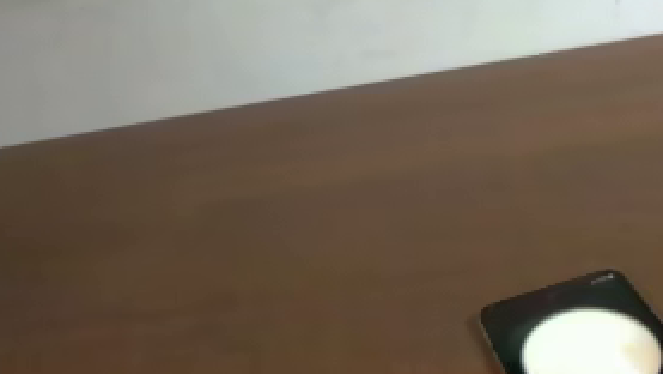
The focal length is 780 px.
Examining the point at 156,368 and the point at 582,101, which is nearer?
the point at 156,368

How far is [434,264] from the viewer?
40.5 centimetres

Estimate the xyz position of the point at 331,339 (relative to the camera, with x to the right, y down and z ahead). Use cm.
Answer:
(0.1, 7.3, 37.6)

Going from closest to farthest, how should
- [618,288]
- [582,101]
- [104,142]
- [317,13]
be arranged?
[618,288]
[582,101]
[317,13]
[104,142]

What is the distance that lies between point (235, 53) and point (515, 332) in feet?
1.183

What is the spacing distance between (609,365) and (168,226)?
29.3 cm

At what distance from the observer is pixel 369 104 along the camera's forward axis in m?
0.593

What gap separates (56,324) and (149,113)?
10.05 inches

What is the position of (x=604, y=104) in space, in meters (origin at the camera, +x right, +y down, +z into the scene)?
(0.183, -0.055, 0.509)

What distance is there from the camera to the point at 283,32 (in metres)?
0.609

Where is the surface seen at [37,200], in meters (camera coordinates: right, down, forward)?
(-0.213, 0.009, 0.581)

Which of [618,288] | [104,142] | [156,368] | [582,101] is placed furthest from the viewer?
[104,142]

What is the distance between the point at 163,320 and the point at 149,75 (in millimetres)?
277

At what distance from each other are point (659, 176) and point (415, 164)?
150 mm

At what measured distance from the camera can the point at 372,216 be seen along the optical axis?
0.458m

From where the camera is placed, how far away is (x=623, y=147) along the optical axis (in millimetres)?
458

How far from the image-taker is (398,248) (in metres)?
0.425

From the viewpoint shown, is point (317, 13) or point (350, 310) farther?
point (317, 13)

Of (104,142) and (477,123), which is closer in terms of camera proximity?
(477,123)

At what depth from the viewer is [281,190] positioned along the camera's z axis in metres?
0.511

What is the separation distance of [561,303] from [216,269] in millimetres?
196

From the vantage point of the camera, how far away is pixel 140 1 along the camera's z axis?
0.607 metres

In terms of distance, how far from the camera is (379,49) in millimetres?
609
